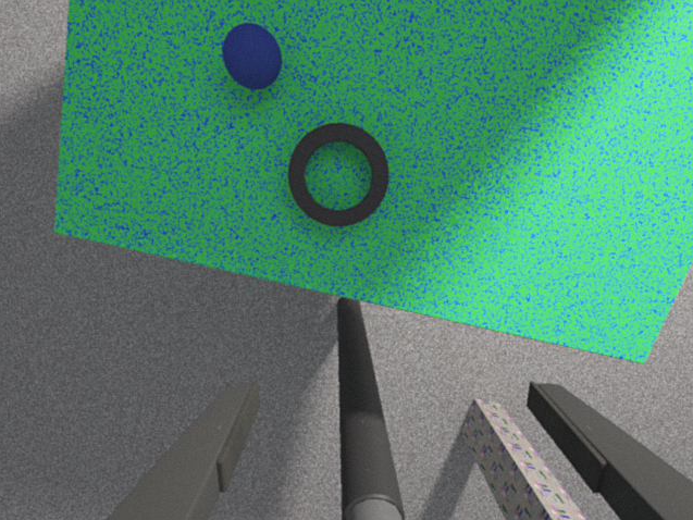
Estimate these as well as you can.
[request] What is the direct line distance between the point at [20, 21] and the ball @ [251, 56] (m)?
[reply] 1.337
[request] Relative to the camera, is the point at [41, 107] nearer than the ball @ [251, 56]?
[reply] nope
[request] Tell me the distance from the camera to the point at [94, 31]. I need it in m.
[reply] 0.353
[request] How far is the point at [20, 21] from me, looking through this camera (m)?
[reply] 1.078
